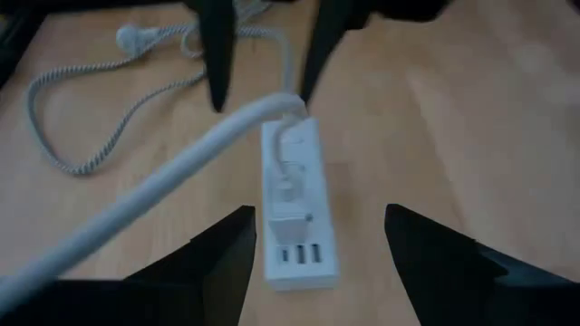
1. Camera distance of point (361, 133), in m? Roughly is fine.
roughly 0.30 m
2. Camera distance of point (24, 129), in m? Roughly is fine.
roughly 0.31 m
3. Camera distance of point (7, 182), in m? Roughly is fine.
roughly 0.28 m
